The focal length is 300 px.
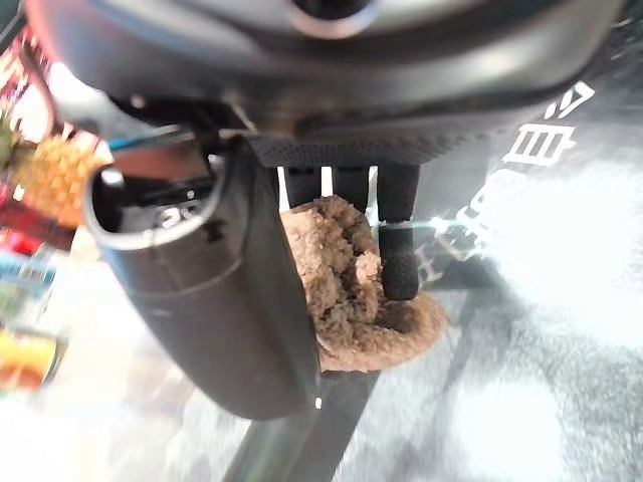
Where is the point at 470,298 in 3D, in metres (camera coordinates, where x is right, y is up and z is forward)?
(0.068, -0.022, 0.139)

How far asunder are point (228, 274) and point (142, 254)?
1.5 centimetres

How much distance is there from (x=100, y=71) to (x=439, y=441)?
0.156 metres

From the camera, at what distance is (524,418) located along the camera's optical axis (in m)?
0.112

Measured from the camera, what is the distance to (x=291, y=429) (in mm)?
165

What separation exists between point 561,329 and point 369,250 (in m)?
0.079

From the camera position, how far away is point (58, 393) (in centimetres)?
37.6

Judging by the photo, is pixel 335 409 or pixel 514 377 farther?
pixel 335 409

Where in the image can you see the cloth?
[351, 291]

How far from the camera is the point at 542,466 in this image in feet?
0.343

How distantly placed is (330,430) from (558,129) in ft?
0.614

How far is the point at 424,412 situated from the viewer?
0.132 meters

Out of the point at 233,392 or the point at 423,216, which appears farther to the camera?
the point at 423,216

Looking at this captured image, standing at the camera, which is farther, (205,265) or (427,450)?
(427,450)

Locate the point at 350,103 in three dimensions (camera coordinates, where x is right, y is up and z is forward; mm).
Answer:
(5, 23, 49)

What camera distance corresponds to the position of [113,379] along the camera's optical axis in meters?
0.323

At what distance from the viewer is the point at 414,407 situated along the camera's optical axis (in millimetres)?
135

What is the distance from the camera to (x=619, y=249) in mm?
116
